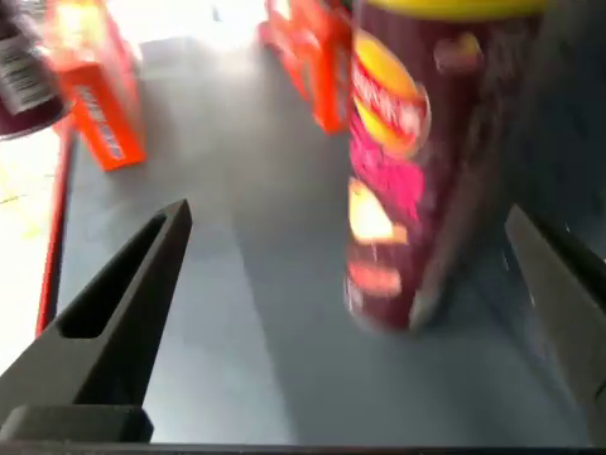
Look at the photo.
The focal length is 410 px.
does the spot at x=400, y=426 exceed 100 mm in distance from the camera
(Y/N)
Y.

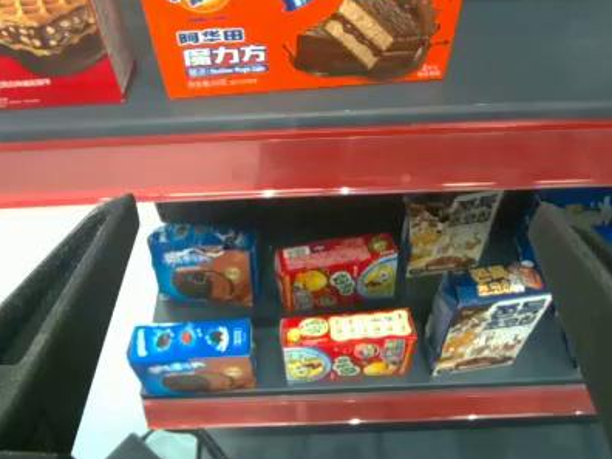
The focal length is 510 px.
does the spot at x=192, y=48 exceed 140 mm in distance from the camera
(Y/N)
Y.

